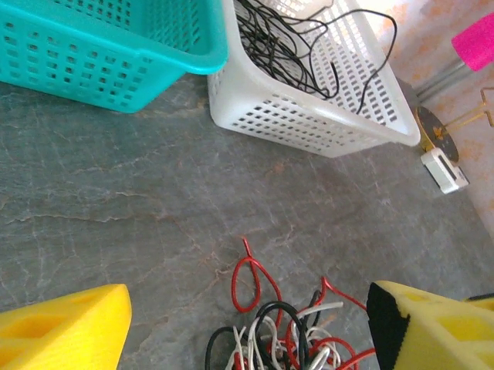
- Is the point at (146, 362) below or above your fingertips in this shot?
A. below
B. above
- A
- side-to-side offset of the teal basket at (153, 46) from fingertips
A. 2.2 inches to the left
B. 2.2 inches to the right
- A
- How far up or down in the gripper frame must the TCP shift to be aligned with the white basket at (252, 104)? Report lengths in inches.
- 0.8 inches up
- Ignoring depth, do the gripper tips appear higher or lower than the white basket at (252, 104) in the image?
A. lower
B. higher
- A
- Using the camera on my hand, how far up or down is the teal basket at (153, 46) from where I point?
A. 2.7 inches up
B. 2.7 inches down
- A
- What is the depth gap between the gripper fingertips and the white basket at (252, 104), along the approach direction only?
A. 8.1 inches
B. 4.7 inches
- A
